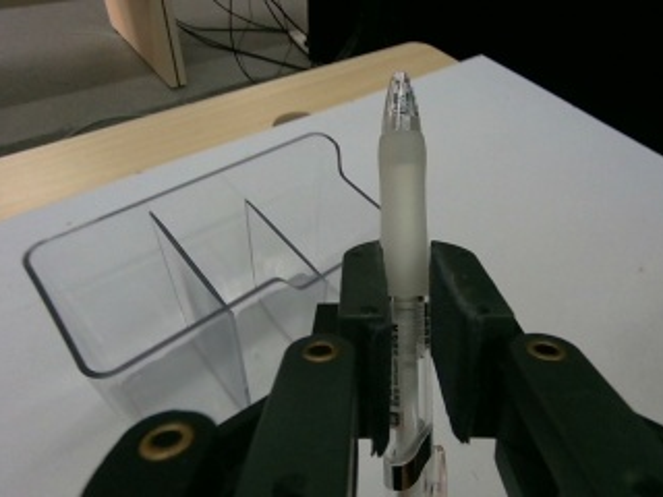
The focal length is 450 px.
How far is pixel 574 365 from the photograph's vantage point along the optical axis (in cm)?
6.1

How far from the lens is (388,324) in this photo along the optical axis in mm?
70

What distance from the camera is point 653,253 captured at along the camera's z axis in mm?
315

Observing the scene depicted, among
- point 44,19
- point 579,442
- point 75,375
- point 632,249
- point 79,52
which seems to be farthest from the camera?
point 44,19

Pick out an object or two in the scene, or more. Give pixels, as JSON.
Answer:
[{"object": "clear frosted-grip pen", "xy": [402, 197]}]

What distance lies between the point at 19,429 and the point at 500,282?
0.27 meters

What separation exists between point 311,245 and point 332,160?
0.173ft

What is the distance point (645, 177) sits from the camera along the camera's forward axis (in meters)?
0.38

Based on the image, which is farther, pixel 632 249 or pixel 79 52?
pixel 79 52

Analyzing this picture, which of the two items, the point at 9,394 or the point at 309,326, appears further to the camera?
the point at 9,394

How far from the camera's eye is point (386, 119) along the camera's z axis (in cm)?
9.9

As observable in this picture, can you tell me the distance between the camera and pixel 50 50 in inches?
71.07

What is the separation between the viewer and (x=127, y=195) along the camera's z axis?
326 mm

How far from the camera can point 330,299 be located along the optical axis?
0.622 feet

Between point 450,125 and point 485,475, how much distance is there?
0.30 m

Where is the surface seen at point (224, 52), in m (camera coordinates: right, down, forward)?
(-0.430, -0.797, 1.864)

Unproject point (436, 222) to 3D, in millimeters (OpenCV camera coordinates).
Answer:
(77, -19, 326)

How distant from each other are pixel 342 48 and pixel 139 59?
884mm
